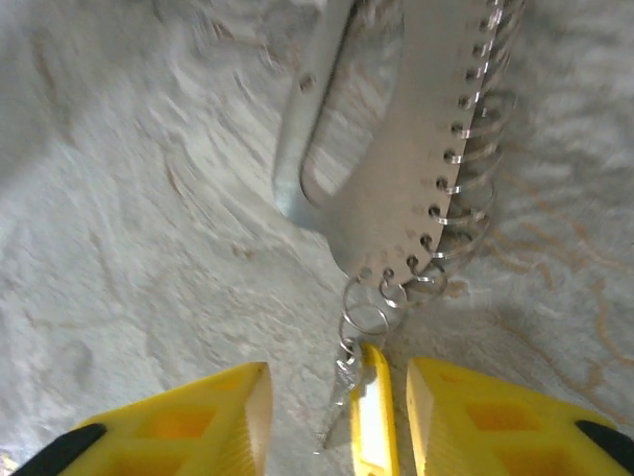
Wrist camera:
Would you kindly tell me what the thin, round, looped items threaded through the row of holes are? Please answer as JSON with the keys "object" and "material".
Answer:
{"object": "rings", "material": "metal"}
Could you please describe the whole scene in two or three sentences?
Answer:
A flat, silver-coloured metal piece with a row of holes and wire rings along its curved edge lies on a grey, marbled surface. A small yellow item and a thin silvery piece are at its lower end. Two yellow gripper fingers with dark parts reach in from the bottom of the view.
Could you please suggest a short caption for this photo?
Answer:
Gripper approaching a ringed metal holder
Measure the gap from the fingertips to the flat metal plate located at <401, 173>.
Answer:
8cm
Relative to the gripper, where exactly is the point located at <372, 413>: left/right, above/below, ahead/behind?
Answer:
right 1cm, down 4cm and forward 3cm
